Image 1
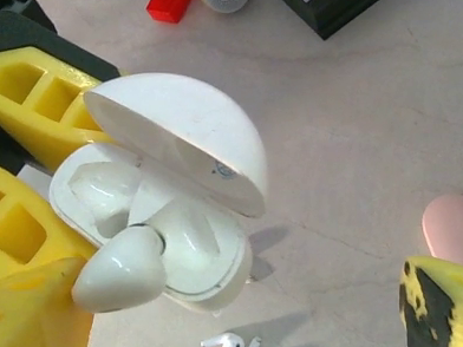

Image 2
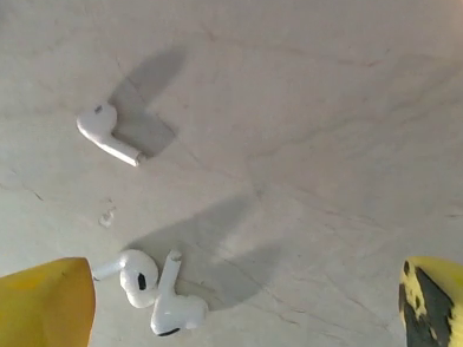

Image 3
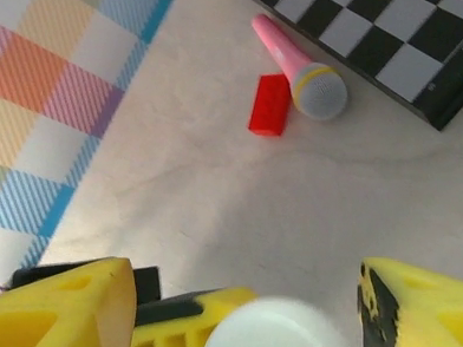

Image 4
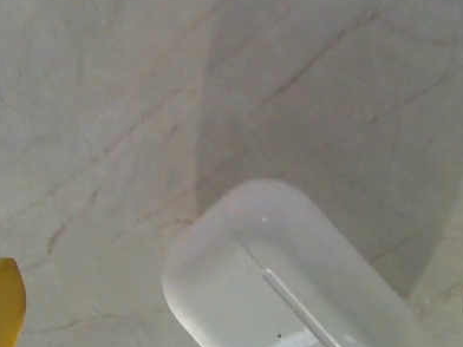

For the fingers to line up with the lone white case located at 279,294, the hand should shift 0.01m right.
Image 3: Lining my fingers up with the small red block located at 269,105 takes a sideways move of 0.03m right.
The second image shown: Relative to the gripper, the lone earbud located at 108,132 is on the left.
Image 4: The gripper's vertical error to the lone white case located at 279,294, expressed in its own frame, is 0.02m down.
